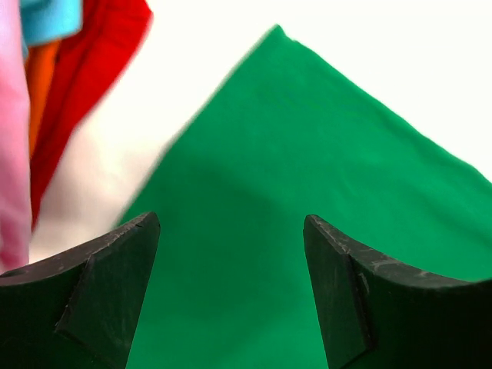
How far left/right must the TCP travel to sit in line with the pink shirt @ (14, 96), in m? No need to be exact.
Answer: 0.10 metres left
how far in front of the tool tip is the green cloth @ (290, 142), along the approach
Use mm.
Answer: 66 millimetres
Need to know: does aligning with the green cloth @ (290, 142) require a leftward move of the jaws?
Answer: no
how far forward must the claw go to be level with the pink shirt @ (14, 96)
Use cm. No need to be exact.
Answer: 4 centimetres
